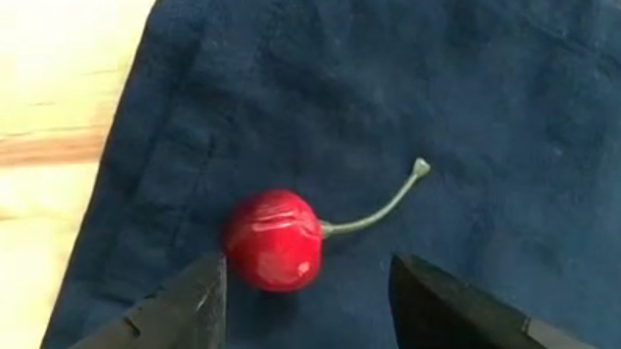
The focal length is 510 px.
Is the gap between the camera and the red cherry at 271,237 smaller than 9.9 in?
yep
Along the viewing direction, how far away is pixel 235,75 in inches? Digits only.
4.1
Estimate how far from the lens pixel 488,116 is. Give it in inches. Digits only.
4.9
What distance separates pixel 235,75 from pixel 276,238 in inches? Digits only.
1.4
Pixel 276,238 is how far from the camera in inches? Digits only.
4.2
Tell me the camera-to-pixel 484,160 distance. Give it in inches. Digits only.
5.0
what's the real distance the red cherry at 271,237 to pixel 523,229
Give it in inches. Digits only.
2.6
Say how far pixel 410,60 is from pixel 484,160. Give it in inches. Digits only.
1.3
